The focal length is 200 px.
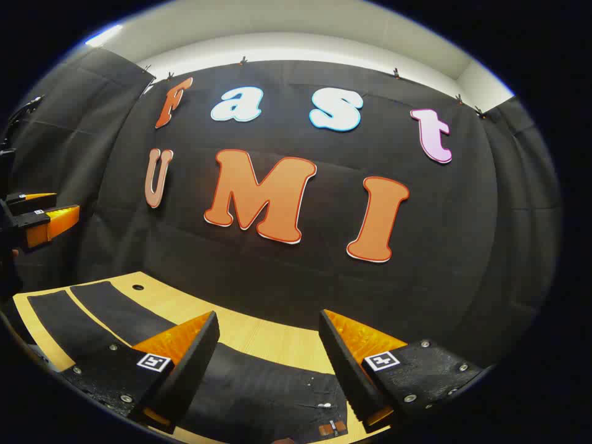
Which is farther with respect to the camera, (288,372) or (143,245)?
(143,245)

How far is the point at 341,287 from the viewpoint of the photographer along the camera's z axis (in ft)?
2.08

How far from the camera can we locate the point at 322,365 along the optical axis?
0.44 metres

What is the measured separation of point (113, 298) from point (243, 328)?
0.52 meters

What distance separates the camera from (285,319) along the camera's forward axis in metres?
0.67

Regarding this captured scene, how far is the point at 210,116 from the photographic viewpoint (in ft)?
1.90

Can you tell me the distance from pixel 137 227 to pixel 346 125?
96.8 centimetres

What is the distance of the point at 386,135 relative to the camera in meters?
0.55

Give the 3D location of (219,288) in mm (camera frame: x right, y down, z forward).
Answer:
(-285, 288, 670)

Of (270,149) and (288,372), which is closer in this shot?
(288,372)

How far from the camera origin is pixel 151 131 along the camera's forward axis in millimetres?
602

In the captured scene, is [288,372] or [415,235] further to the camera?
[415,235]

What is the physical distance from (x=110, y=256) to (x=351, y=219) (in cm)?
112.9

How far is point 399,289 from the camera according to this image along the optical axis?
0.63 m

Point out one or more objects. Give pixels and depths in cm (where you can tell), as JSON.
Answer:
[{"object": "wooden table", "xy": [264, 337], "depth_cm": 55.5}, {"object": "booth wall", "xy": [486, 247]}]

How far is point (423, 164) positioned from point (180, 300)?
1082 millimetres

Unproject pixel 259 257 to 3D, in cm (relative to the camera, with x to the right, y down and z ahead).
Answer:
(-11.9, 13.3, 63.3)

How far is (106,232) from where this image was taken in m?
0.65
